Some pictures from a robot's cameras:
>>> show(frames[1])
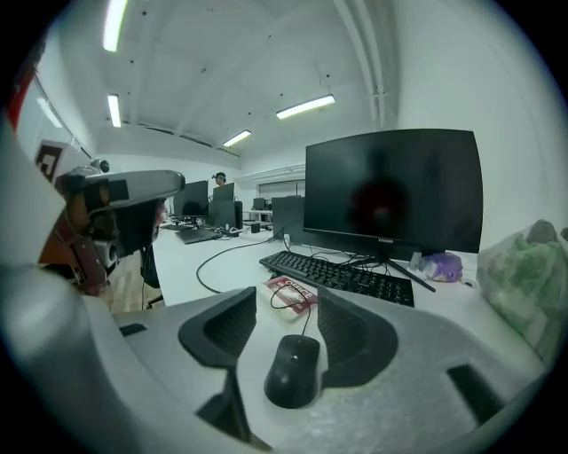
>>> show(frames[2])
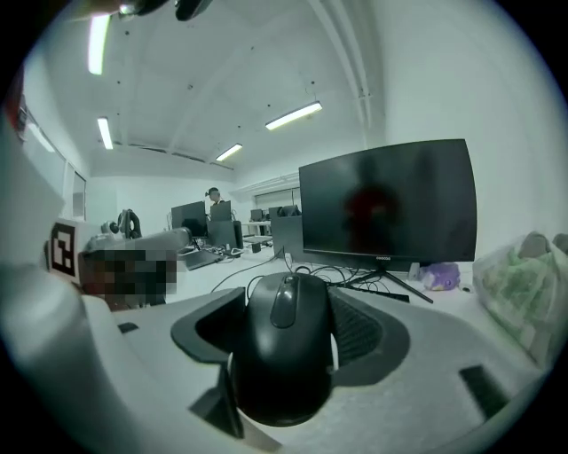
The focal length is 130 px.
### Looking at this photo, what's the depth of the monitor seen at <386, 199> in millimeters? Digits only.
362

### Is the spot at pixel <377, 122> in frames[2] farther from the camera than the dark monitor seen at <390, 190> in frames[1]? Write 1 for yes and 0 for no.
1

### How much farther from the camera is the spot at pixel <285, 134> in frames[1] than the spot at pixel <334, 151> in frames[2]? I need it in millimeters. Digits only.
851

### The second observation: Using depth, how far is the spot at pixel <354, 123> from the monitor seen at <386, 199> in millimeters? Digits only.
3590

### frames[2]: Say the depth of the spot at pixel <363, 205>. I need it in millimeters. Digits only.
409

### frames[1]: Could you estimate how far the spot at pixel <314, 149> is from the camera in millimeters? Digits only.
496

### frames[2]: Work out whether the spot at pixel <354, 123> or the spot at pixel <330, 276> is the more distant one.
spot at pixel <354, 123>

